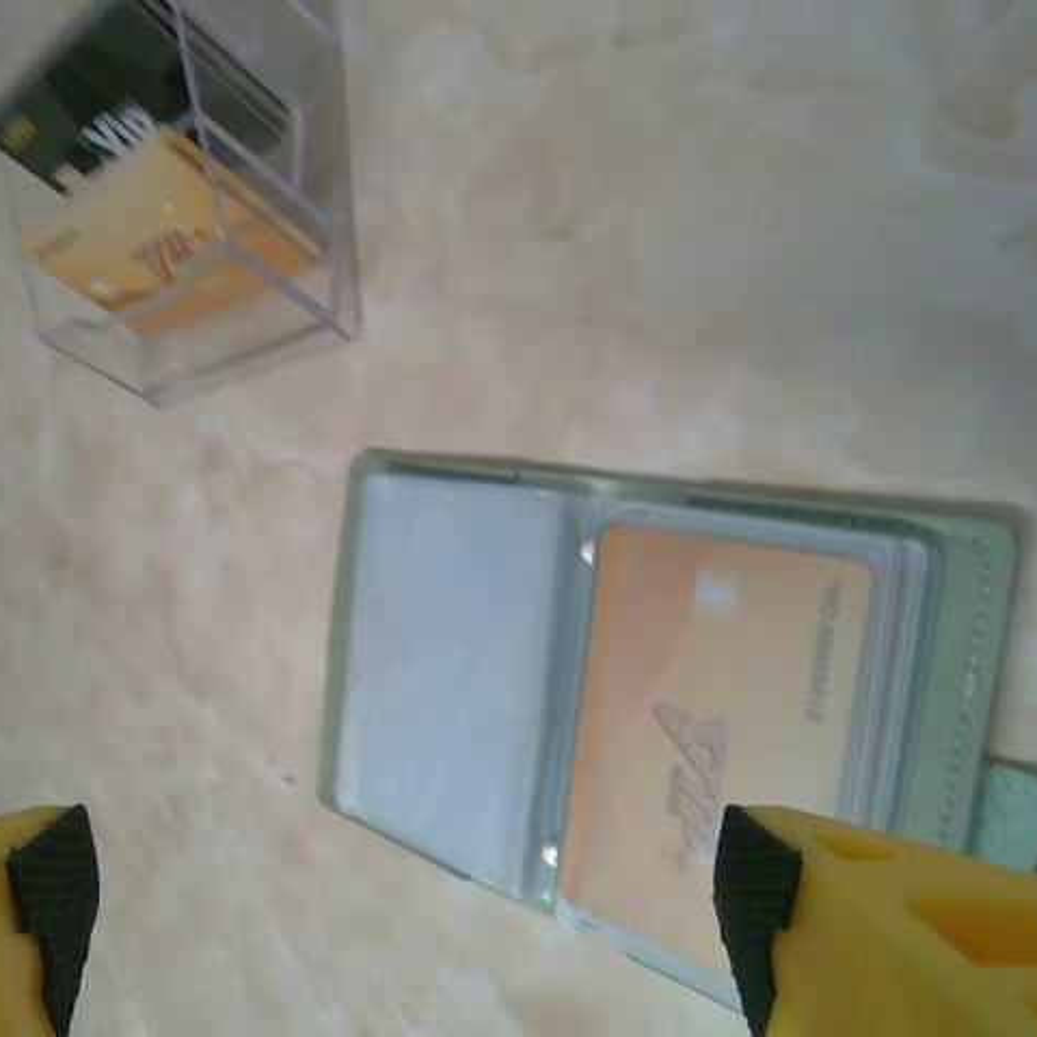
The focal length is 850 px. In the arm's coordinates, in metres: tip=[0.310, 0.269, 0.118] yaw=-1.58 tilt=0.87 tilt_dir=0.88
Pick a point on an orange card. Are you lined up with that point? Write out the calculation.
Orange card: at (726, 716)
Where the gripper would land, going straight down: (748, 724)
Gap right in the image ≈ -0.004 m
Gap up in the image ≈ 0.001 m
Image right, in the arm's axes = (cos(yaw), sin(yaw)) = (cos(-1.58), sin(-1.58)) = (-0.009, -1.000)
Image up, in the arm's axes = (-sin(yaw), cos(yaw)) = (1.000, -0.009)
Move = gap right × image right + gap up × image up = -0.004 × (-0.009, -1.000) + 0.001 × (1.000, -0.009) = (0.001, 0.004) m
Goal = tip + move = (0.310, 0.269) + (0.001, 0.004) = (0.311, 0.273) m
Distance to move = √(0.001² + 0.004²) = 0.004 m
Lined up (within 0.02 m)? 0.004 < 0.02, so yes
